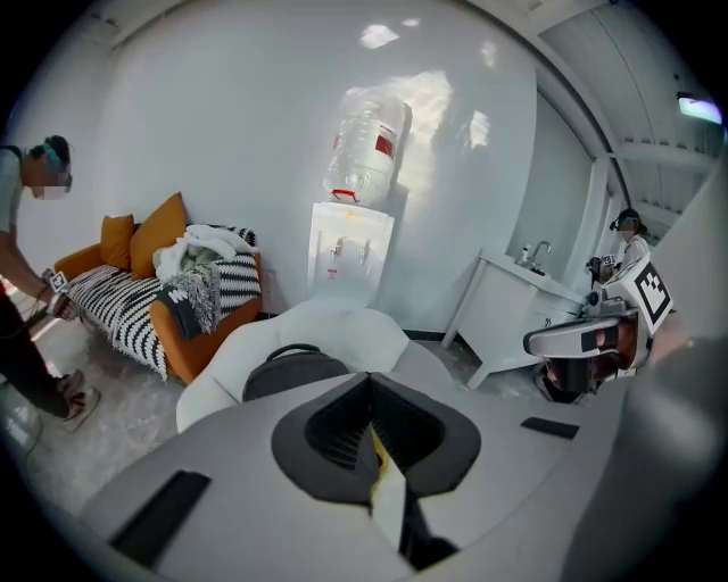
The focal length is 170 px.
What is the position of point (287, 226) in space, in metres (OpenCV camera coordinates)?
(-0.419, -0.345, 0.841)

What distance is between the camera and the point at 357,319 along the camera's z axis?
588 millimetres

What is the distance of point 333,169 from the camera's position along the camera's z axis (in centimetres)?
55.8

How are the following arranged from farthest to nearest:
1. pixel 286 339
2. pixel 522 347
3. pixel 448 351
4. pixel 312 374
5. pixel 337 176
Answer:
pixel 448 351 > pixel 522 347 > pixel 337 176 > pixel 286 339 > pixel 312 374

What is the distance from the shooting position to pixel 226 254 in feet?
1.938

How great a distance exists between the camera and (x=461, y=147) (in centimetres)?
72.4

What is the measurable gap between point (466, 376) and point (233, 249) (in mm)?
1579

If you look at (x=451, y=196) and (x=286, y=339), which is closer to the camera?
(x=286, y=339)

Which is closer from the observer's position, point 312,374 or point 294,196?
point 312,374

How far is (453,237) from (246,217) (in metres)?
1.200

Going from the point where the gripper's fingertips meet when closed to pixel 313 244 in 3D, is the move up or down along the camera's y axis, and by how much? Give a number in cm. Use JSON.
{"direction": "up", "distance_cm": 22.4}

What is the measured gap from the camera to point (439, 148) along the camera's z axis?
0.727 m

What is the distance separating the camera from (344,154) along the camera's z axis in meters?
0.518

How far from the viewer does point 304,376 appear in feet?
1.315

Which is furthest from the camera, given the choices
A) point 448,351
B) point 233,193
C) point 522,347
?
point 448,351

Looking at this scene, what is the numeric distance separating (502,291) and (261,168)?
1482 millimetres

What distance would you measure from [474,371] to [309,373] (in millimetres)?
1245

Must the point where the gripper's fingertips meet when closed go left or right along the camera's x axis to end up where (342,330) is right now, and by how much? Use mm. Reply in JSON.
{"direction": "left", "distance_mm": 85}

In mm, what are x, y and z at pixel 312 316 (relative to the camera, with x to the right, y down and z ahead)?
(-179, 86, 560)

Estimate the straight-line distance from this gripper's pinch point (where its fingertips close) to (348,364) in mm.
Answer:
484

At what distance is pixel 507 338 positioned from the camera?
771 mm

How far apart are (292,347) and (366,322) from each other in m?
0.257

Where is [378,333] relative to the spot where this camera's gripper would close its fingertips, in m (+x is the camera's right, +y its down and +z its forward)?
(0.035, 0.093, 0.468)

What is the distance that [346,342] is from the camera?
56.1 cm

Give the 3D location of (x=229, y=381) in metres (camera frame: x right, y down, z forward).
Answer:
(-0.384, 0.255, 0.376)

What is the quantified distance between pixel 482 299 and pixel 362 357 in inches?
35.83

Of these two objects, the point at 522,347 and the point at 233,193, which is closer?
the point at 233,193
